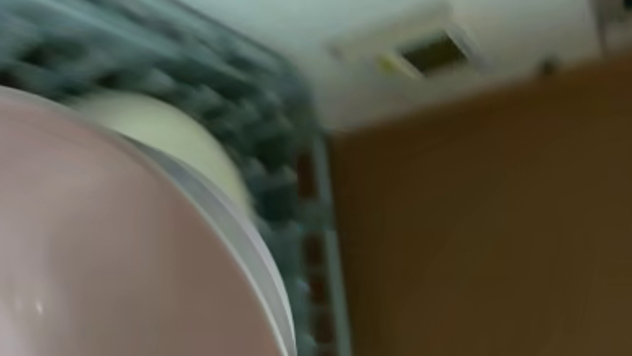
Question: Measure the straight-line distance from the spot at (x=249, y=156) to the spot at (x=449, y=137). Report lengths in millimeters. Answer in JSON.
Answer: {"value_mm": 345}

Question: Measure the straight-line distance from the spot at (x=195, y=161) to the spot at (x=496, y=174). Report lengths in millimeters. Answer in JSON.
Answer: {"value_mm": 445}

Question: Measure the straight-line distance from the spot at (x=390, y=192) to the spot at (x=77, y=322). Report lengths in millimeters. Answer in JSON.
Answer: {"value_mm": 658}

Question: What's the distance to the spot at (x=195, y=161) from the camera position (millimeters)? Answer in JSON.
Answer: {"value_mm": 389}

Question: How far does the camera sit from the spot at (x=603, y=208) (millimeters)? Answer in JSON.
Answer: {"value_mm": 625}

Question: Would the spot at (x=449, y=137) be more than 1000 millimeters from the camera in this shot? Answer in JSON.
Answer: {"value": false}

Question: I'm trying to figure out if the spot at (x=496, y=174) or the spot at (x=249, y=156) is closer to the camera. Which? Answer in JSON.
Answer: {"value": "spot at (x=249, y=156)"}

Question: The spot at (x=77, y=322) closer than 200 millimeters to the lens? Answer in JSON.
Answer: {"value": true}

